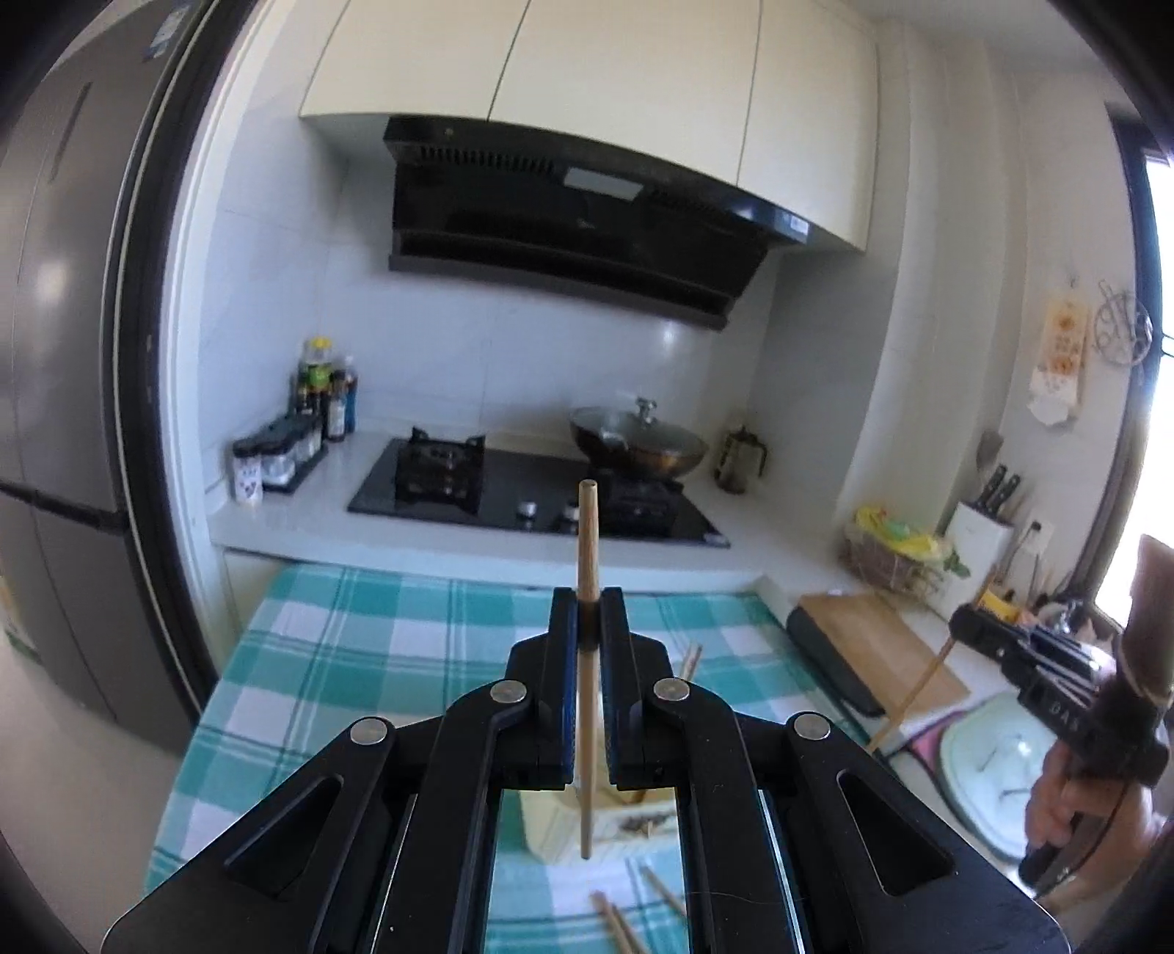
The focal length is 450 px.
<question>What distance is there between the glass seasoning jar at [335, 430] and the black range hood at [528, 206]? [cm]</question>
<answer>69.4</answer>
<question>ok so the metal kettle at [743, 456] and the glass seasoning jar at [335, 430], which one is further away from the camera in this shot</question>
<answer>metal kettle</answer>
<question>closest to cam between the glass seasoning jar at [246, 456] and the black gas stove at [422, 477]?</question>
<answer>glass seasoning jar</answer>
